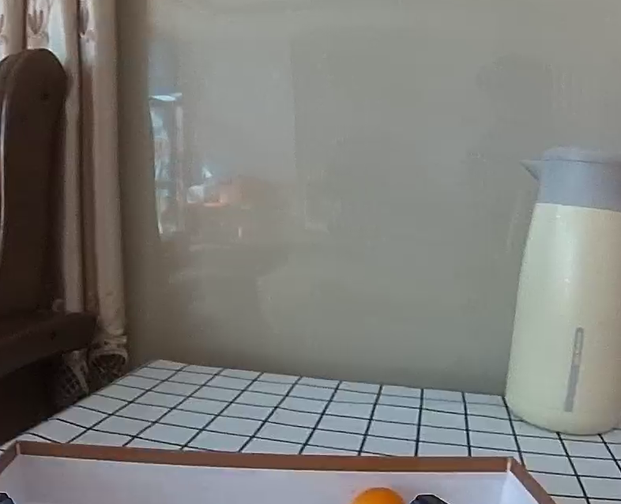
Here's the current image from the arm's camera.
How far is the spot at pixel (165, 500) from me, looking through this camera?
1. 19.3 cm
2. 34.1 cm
2
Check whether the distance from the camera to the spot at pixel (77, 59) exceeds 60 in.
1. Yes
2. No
2
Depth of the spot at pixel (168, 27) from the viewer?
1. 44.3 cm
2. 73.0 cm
2
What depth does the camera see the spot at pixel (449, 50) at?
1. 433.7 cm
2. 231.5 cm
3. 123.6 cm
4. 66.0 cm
4
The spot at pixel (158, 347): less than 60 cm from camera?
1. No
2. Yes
1
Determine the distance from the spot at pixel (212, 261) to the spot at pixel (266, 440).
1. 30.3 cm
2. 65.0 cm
1
